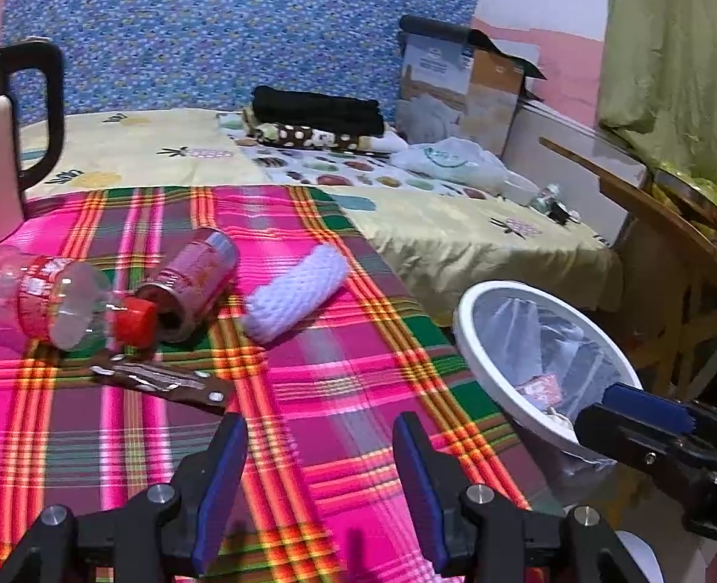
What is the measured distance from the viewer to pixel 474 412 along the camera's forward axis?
252 mm

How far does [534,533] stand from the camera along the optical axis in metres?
0.065

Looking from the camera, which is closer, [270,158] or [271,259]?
[271,259]

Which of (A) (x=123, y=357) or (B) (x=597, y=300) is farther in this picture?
(B) (x=597, y=300)

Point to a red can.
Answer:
(196, 282)

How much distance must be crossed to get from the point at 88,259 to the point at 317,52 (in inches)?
52.59

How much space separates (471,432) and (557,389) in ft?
0.658

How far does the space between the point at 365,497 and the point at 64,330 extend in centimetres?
20.6

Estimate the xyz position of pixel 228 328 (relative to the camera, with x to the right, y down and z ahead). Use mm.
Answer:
(-93, 26, 259)

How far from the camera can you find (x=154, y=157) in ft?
2.546

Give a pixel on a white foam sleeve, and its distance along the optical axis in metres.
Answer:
(297, 291), 0.267 metres

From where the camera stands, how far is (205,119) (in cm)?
113.5

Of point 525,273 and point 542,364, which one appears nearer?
point 542,364

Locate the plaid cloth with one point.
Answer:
[324,514]

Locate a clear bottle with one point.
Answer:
(43, 303)

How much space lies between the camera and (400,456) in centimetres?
10.6

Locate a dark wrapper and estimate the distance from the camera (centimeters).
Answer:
(165, 383), 19.6 centimeters

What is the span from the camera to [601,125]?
0.978 metres

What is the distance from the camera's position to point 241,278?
12.24 inches

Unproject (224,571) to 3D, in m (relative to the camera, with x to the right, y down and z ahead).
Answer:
(-0.057, 0.123, 0.126)

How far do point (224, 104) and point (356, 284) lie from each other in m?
1.235

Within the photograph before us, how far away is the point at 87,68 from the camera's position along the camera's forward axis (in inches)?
35.51
